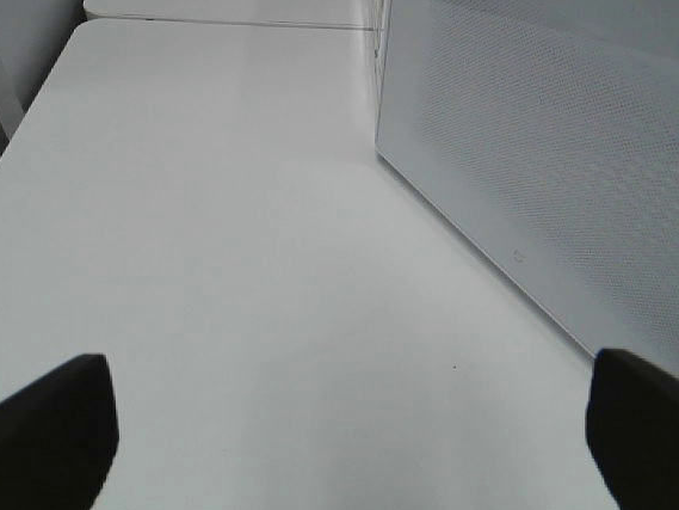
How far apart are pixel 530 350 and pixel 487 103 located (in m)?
0.17

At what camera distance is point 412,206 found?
50.6 cm

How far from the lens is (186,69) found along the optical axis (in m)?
0.64

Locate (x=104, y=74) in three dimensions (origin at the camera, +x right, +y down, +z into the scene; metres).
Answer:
(-0.247, -0.190, 0.626)

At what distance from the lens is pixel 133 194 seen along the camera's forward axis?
51.1cm

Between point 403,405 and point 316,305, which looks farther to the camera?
point 316,305

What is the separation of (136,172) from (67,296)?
5.41 inches

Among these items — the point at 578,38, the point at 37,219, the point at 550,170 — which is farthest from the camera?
the point at 37,219

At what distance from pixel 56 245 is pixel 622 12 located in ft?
1.38

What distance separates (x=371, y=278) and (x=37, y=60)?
464 millimetres

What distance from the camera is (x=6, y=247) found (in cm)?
47.0

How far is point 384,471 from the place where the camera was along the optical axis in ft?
1.18

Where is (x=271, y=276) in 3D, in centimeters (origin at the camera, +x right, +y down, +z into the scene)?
(-5.2, 1.6, 45.4)

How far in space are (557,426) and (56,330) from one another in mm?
345

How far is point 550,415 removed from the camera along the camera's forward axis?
1.262 feet

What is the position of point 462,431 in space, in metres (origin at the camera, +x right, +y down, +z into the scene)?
(0.078, 0.112, 0.376)

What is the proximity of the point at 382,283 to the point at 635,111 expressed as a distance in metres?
0.21

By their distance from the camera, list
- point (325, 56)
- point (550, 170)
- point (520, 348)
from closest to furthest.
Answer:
point (550, 170) → point (520, 348) → point (325, 56)

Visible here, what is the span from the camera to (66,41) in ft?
2.34

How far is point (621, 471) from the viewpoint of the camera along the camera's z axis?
0.360ft

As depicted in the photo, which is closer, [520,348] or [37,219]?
[520,348]

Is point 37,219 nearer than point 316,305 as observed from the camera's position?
No

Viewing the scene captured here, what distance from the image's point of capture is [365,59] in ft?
2.14
